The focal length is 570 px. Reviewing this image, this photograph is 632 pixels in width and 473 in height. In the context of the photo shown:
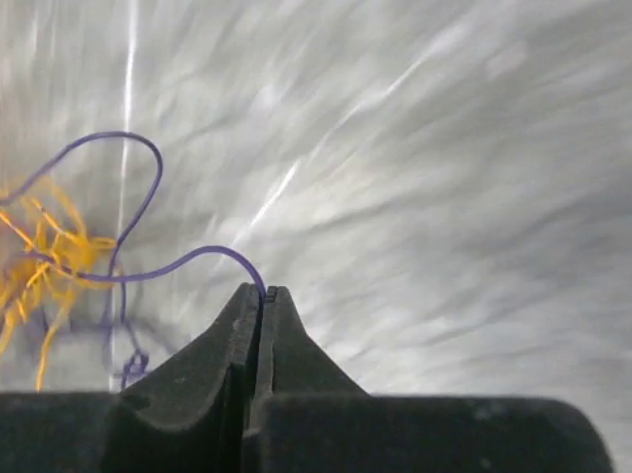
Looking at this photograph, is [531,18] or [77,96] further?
[77,96]

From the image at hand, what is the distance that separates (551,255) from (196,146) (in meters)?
0.144

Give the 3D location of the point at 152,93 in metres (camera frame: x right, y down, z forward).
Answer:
(-0.072, -0.063, 0.243)

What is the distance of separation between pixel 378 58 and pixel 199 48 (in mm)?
77

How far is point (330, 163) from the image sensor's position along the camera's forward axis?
219 mm

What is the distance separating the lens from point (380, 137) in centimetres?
21.1

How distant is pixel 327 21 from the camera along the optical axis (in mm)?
212

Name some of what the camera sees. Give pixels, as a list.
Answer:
- cables [15, 259]
- purple wire [153, 271]

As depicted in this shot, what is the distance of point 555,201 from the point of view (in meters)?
0.194

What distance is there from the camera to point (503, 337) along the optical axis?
8.12 inches

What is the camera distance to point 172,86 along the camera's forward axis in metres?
0.239

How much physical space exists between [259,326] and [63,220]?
0.198m

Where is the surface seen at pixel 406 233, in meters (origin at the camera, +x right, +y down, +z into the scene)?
(0.033, -0.001, 0.213)

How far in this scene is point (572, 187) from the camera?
7.54 inches

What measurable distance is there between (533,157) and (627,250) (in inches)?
1.66

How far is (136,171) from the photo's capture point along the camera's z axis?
0.824 feet

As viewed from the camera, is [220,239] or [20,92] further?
[20,92]

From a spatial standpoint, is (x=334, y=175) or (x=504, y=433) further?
(x=334, y=175)
